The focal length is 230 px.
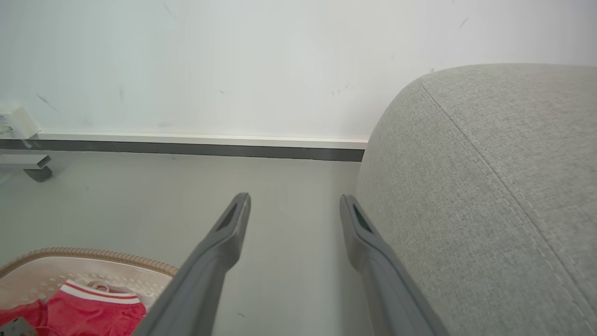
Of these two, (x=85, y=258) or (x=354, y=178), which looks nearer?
(x=85, y=258)

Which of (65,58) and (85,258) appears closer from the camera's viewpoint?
(85,258)

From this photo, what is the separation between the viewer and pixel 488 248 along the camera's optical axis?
0.12m

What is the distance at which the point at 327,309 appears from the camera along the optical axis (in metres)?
0.39

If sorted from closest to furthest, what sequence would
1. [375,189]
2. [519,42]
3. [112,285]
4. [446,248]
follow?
1. [446,248]
2. [375,189]
3. [112,285]
4. [519,42]

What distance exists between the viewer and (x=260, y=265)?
0.45 meters

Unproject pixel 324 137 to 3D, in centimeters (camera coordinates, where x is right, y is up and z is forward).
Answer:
(7.3, 13.1, 62.8)

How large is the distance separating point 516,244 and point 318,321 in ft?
1.10

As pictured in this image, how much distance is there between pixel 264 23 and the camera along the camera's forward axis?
45.5cm

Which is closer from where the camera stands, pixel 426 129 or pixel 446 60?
pixel 426 129

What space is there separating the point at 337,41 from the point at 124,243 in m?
0.63

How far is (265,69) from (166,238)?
437 millimetres

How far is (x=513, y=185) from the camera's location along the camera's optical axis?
132 mm

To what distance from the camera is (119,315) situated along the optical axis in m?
0.29

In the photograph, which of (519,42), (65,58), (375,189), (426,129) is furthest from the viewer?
(65,58)

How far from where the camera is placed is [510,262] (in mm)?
114

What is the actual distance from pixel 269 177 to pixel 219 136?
0.620ft

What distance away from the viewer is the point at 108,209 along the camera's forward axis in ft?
1.81

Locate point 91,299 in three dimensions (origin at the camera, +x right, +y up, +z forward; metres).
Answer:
(-0.286, -0.160, 0.300)

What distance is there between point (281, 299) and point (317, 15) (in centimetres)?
54.2

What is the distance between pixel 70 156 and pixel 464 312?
1040 millimetres

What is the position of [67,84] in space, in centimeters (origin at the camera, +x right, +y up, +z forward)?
(-62.6, 27.4, 58.1)

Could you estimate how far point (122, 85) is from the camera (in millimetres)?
572
